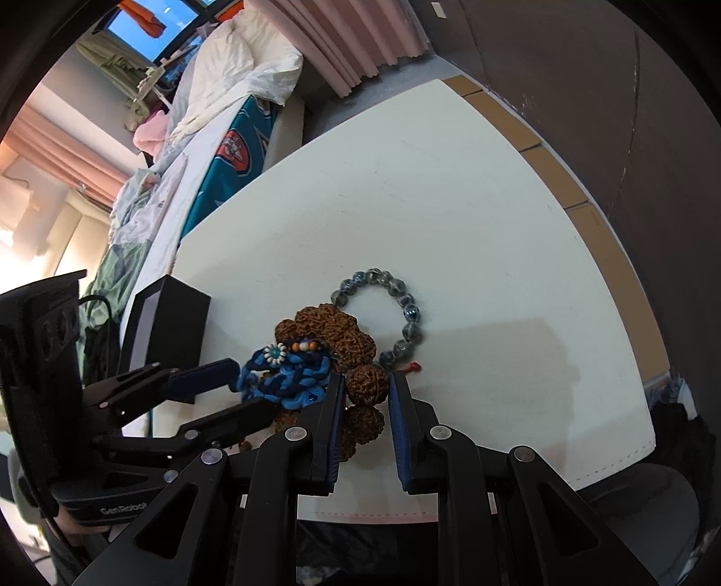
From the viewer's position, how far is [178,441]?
9.4cm

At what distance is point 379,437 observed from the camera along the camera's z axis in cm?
13.3

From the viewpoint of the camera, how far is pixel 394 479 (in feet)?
0.393

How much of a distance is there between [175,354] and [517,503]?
27.0 cm

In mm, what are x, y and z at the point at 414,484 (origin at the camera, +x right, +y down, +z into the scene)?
(14, 48, 64)

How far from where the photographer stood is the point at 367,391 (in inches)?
4.44

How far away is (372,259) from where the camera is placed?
176 millimetres

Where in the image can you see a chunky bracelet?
(367, 383)

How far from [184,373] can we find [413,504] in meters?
0.162

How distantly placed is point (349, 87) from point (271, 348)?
1.514 meters

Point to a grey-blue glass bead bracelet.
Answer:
(388, 311)

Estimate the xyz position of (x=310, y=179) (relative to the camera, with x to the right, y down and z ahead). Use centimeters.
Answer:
(-5.3, -12.9, 24.9)

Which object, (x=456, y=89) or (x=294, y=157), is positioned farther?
(x=456, y=89)

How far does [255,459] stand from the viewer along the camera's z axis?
0.069 metres

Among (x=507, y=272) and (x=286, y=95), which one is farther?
(x=286, y=95)

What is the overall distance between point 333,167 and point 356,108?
126.8 cm

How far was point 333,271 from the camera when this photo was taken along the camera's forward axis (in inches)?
7.46

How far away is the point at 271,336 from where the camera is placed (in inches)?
7.79

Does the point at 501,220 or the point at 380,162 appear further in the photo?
the point at 380,162
